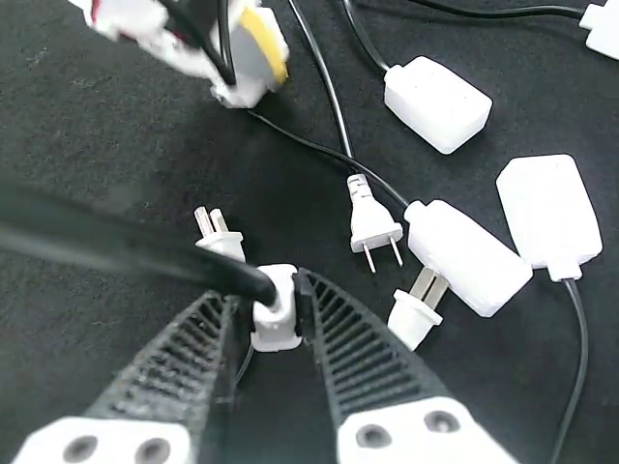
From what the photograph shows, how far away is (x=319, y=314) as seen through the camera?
0.111 metres

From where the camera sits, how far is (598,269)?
195 mm

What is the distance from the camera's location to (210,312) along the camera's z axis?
0.370 feet

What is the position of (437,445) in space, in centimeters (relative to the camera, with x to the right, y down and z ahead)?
(2.2, 3.6, 7.2)

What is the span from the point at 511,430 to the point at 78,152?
0.252 metres

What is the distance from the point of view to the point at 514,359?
0.183m

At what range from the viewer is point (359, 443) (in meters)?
0.073

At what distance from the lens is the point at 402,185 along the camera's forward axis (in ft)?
0.723

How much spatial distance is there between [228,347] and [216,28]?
0.127 m

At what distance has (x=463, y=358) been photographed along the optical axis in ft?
0.609

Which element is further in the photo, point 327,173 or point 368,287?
point 327,173

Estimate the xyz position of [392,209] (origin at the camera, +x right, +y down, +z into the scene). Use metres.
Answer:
(0.044, -0.008, 0.216)

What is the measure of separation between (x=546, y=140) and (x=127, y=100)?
0.232 metres

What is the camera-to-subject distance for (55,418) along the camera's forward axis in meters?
0.193

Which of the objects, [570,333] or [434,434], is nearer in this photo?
[434,434]

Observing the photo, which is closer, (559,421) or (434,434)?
(434,434)

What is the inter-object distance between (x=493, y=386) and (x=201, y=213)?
0.148 m

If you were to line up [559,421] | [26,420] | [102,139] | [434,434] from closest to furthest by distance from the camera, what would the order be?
[434,434], [559,421], [26,420], [102,139]

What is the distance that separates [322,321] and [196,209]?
13.5cm

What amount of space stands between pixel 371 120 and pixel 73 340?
0.185m

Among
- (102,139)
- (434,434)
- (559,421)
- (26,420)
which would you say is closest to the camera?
(434,434)

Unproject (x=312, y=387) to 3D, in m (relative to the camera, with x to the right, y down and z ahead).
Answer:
(0.004, 0.069, 0.187)

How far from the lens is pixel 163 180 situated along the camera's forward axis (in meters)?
0.236
